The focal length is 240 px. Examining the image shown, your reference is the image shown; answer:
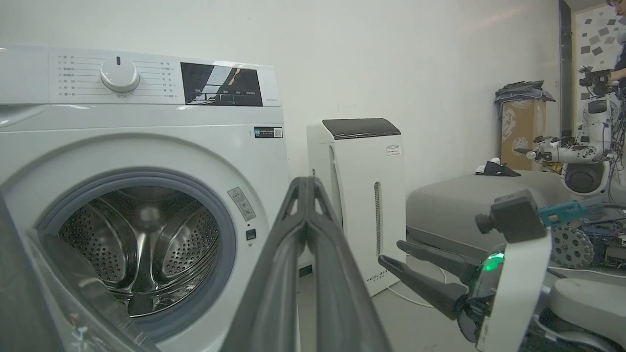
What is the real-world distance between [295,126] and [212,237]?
68.6 cm

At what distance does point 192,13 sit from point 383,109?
999 mm

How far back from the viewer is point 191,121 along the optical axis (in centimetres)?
44.5

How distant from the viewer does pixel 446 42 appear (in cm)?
150.5

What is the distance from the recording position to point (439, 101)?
1.512m

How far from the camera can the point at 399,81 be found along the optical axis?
1.361 metres

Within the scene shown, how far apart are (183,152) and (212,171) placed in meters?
0.065

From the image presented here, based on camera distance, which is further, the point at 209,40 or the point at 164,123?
the point at 209,40

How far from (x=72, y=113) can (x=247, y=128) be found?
0.279m

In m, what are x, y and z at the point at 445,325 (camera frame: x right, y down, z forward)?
(0.480, 0.552, 0.827)

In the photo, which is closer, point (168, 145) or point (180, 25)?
point (168, 145)

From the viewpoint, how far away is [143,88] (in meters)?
0.406

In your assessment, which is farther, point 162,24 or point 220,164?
point 162,24

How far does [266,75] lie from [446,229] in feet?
4.083

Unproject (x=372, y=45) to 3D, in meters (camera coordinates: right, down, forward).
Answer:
(0.330, -0.662, 1.258)

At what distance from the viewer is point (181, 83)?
1.437 feet

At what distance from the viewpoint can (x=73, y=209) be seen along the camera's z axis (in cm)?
37.4

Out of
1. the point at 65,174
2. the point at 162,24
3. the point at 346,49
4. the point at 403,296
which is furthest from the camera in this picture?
the point at 346,49

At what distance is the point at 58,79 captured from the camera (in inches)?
13.63

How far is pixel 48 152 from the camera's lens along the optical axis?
13.80 inches

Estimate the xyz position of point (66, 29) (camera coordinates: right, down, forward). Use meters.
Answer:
(-0.701, -0.405, 0.639)

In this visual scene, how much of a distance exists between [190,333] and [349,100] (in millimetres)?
1117

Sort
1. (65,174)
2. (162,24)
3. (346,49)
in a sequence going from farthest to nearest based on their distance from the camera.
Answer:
1. (346,49)
2. (162,24)
3. (65,174)
